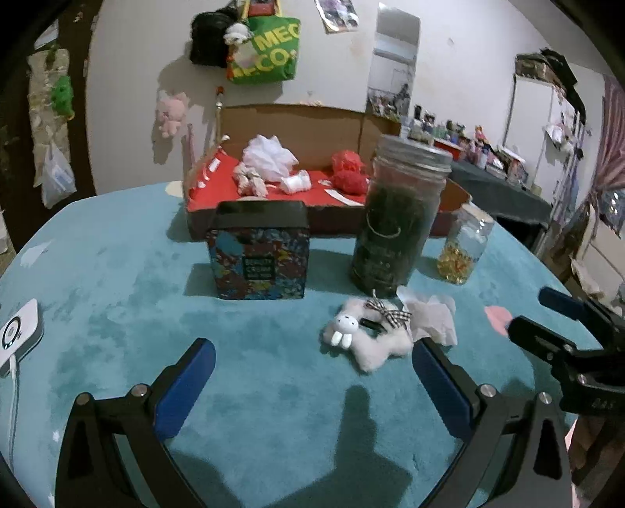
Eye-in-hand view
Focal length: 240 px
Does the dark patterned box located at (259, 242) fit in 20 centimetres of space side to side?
Yes
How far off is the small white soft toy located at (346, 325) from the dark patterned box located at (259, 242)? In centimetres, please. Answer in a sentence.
The distance from the dark patterned box located at (259, 242) to the small white soft toy located at (346, 325) is 7.6 centimetres.
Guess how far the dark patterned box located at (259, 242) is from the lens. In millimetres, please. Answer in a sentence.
In camera coordinates, the dark patterned box located at (259, 242) has a depth of 149 millimetres.
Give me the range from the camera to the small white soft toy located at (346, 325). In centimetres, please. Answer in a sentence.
In camera coordinates, the small white soft toy located at (346, 325) has a depth of 14.8 centimetres.
